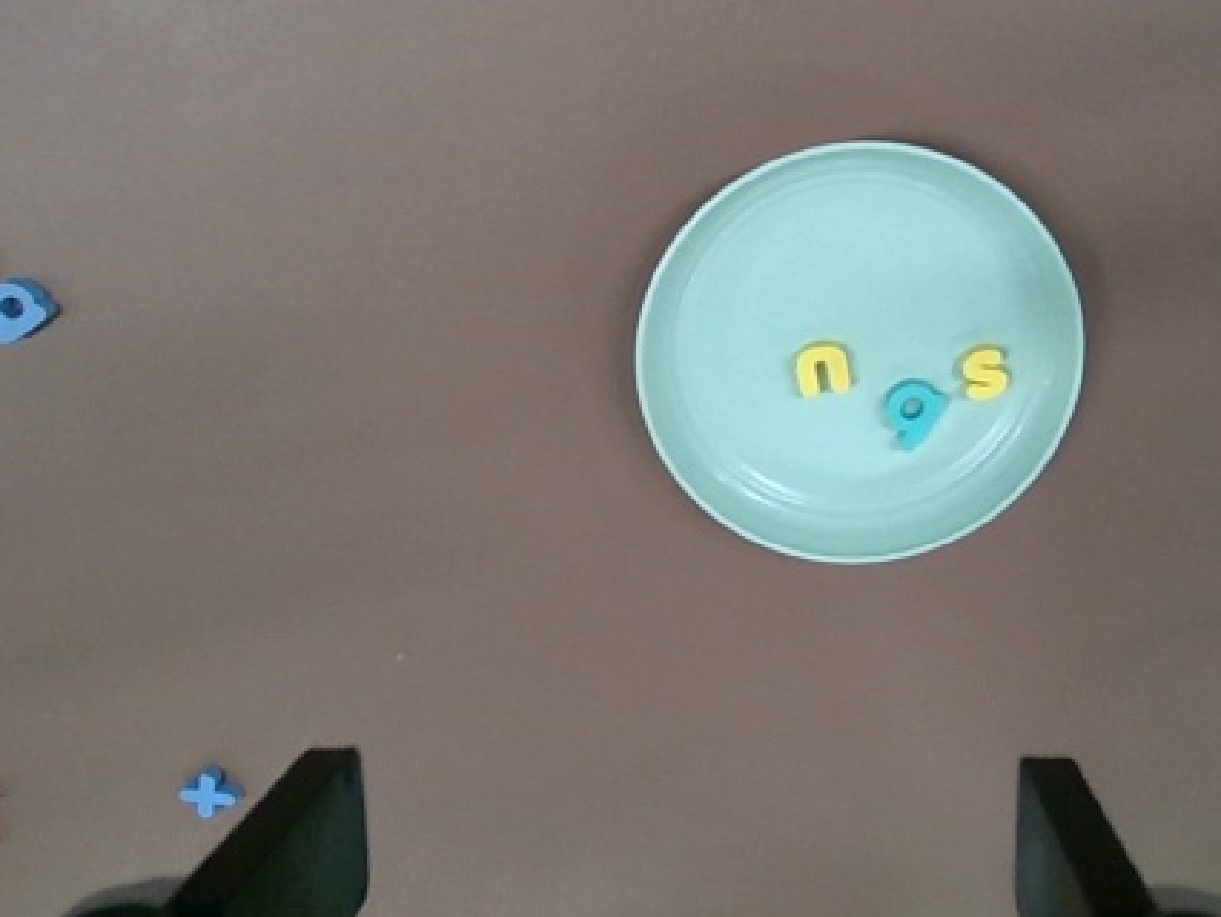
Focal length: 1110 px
Ignore everything else; how wide is the blue plate (inches)? A rough figure will do. Digits only.
8
what is distance of the blue plate to the camera
(Unit: inches) A rough figure will do. Digits only.
19
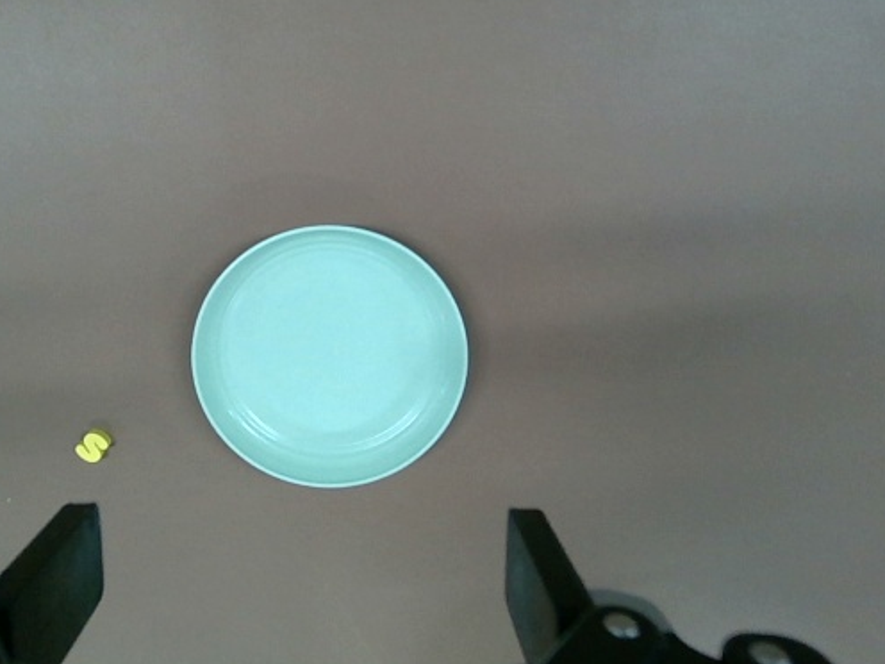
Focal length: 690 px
Ignore everything else; how wide is the round pale mint-green plate (inches)? A rough figure will do. Digits only.
8
what is distance of the round pale mint-green plate to the camera
(Unit: inches) A rough figure will do. Digits only.
20
